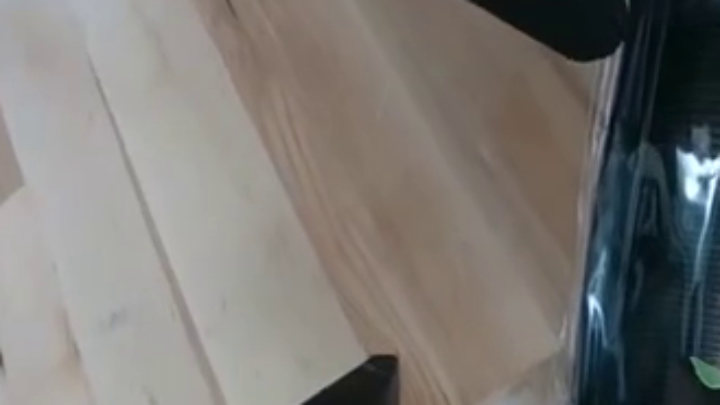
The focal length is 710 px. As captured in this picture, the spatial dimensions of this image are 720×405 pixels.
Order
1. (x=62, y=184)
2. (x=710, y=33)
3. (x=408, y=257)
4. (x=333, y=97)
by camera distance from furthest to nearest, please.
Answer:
1. (x=62, y=184)
2. (x=333, y=97)
3. (x=408, y=257)
4. (x=710, y=33)

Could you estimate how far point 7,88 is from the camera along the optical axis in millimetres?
275

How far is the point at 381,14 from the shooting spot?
7.58 inches

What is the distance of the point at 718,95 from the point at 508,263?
5.7 cm

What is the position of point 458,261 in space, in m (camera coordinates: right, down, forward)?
(0.023, 0.014, 0.164)

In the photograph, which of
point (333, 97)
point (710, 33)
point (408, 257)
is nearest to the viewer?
point (710, 33)

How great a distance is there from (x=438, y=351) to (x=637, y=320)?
47 millimetres

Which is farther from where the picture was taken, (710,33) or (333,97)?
(333,97)

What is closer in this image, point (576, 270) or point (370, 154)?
point (576, 270)

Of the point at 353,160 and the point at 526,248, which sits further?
the point at 353,160

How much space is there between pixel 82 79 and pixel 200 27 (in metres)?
0.052

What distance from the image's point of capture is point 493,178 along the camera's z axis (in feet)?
0.539

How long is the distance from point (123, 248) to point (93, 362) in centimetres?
3.5

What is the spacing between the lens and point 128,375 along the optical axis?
8.43 inches

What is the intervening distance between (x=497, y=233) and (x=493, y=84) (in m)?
0.036

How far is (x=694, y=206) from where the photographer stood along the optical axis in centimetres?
13.7

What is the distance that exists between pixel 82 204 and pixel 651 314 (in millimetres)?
180

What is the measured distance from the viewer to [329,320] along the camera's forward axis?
180 millimetres

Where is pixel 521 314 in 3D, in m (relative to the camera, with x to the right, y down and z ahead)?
(0.036, 0.025, 0.153)

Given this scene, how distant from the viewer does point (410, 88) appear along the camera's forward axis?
18.2cm

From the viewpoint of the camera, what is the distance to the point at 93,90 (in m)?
0.250

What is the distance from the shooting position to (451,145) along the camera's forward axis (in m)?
0.172

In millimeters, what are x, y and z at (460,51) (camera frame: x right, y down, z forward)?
(25, -37, 177)
